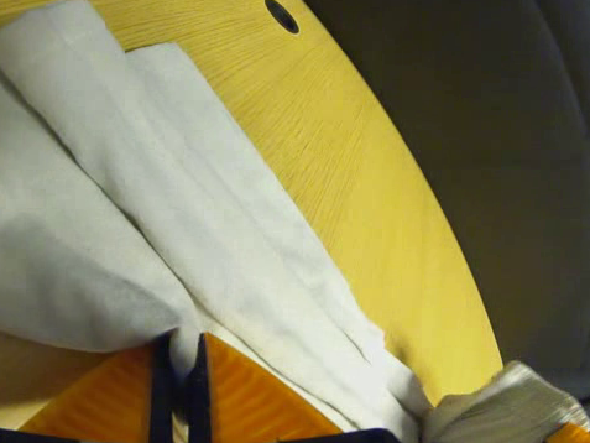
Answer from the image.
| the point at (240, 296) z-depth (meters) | 0.18 |
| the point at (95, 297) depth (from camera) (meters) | 0.12 |
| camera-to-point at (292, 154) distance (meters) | 0.31 |
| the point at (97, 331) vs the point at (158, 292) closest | point at (97, 331) |
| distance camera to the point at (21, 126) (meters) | 0.11 |
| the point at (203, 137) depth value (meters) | 0.21 |
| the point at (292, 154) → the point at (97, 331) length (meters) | 0.23 |
